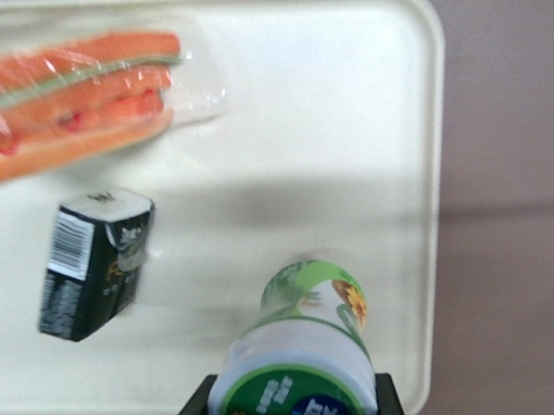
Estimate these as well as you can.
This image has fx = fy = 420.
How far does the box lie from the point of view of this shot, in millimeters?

207

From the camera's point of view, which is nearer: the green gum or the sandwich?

green gum

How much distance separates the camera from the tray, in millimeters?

233

